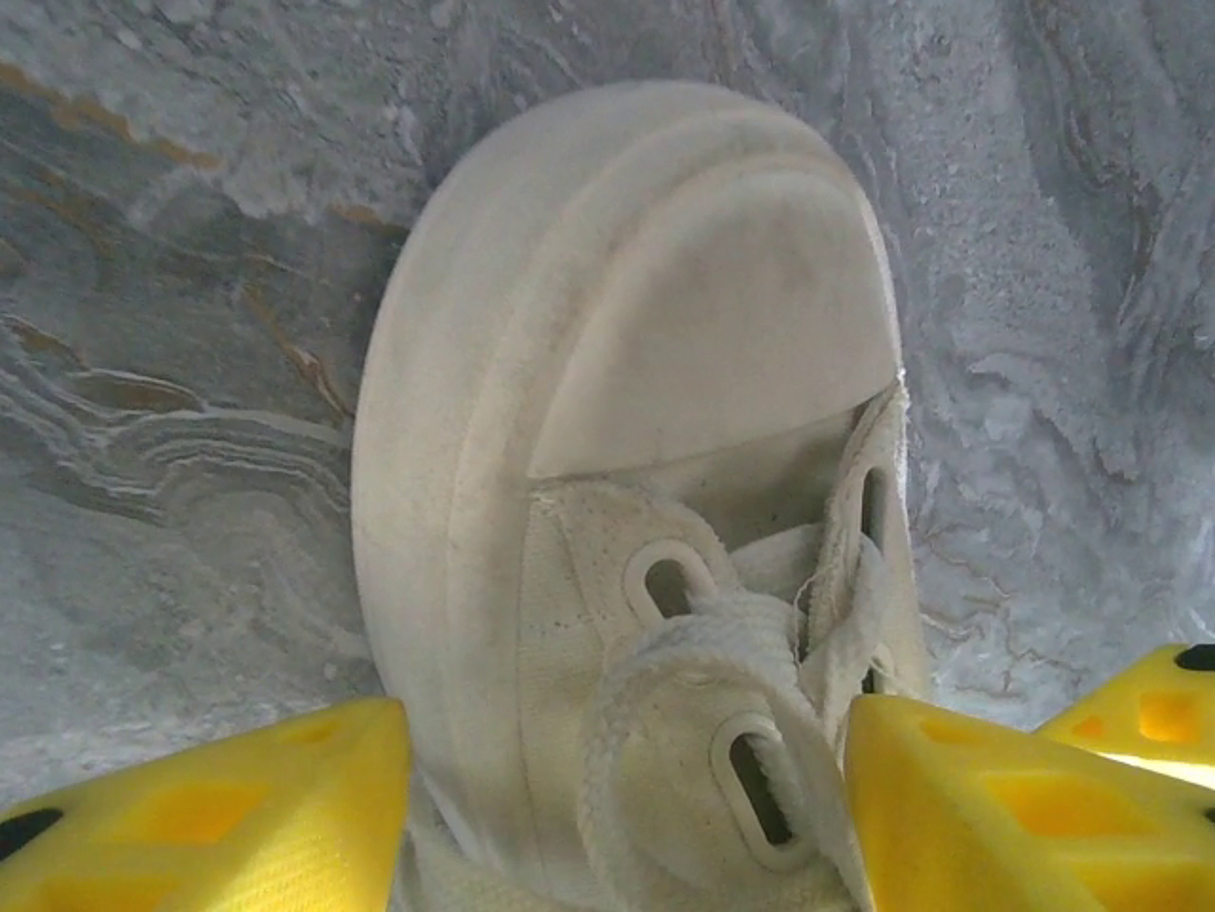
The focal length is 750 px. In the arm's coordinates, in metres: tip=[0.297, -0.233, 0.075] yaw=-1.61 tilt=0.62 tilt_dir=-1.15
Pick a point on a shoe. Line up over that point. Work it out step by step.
Shoe: pixel (631, 517)
Going straight down, the gripper lands at: (603, 716)
Gap right in the picture ≈ 0.009 m
Gap up in the picture ≈ 0.023 m
Picture right, in the arm's axes = (cos(yaw), sin(yaw)) = (cos(-1.61), sin(-1.61)) = (-0.039, -0.999)
Picture up, in the arm's axes = (-sin(yaw), cos(yaw)) = (0.999, -0.039)
Move = gap right × picture right + gap up × picture up = 0.009 × (-0.039, -0.999) + 0.023 × (0.999, -0.039) = (0.023, -0.010) m
Target = tip + move = (0.297, -0.233) + (0.023, -0.010) = (0.320, -0.243) m
Distance to move = √(0.023² + (-0.010)²) = 0.025 m
Lined up before the move (within 0.02 m)? 0.025 ≥ 0.02, so no
